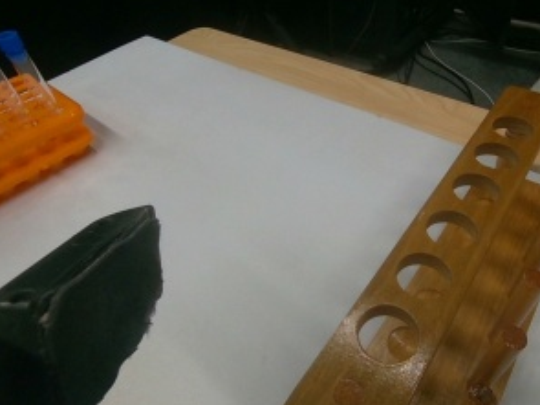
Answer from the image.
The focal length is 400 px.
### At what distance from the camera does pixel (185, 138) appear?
Looks like 40.4 cm.

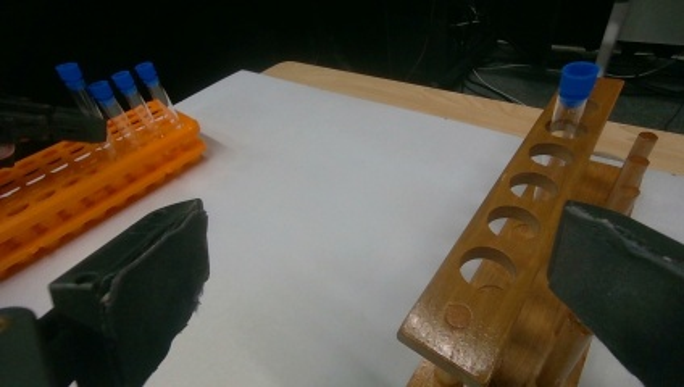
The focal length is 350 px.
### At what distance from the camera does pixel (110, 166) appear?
Looks like 34.3 cm.

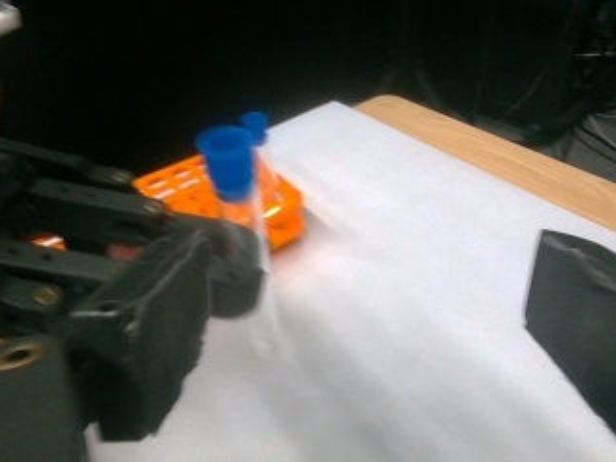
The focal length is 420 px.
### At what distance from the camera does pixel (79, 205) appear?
Looks like 16.3 cm.

